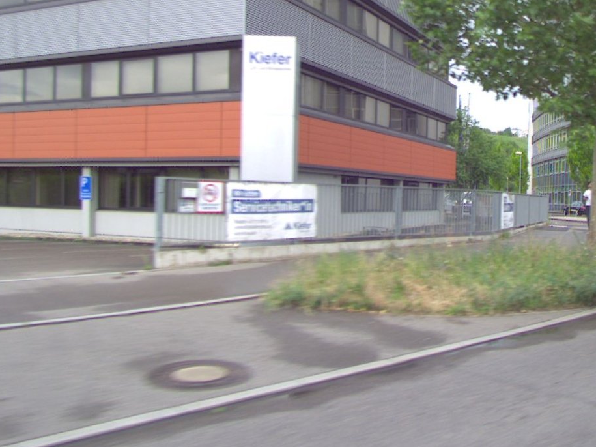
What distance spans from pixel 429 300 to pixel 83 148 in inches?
794

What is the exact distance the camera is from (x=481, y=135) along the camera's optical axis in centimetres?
4339

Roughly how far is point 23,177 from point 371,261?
2365 cm

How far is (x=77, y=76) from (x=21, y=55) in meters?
2.74

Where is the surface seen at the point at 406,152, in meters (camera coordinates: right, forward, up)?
(5.81, 34.05, 3.65)

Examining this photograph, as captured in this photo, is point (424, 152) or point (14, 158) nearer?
point (14, 158)

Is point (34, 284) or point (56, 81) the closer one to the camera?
point (34, 284)

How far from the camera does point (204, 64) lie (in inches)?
931

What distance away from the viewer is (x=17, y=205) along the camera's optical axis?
29353mm

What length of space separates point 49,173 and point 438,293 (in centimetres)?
2351

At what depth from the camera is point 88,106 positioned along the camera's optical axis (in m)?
25.7

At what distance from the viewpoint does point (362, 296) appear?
339 inches

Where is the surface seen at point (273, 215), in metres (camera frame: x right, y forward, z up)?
(-0.49, 13.96, 0.17)

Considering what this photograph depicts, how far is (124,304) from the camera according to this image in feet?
28.6

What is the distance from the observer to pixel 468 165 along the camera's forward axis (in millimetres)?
43719

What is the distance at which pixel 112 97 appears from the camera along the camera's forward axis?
25684 millimetres

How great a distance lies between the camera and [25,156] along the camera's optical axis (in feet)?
91.0

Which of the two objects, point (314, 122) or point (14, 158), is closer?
point (314, 122)

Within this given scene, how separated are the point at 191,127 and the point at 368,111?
1128cm

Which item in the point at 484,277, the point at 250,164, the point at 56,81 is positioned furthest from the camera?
the point at 56,81

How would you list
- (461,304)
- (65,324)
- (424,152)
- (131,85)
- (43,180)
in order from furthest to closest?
(424,152) → (43,180) → (131,85) → (461,304) → (65,324)

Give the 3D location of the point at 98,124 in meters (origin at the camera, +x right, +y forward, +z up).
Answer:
(-7.40, 25.54, 3.59)

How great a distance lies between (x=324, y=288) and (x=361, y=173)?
2192 centimetres
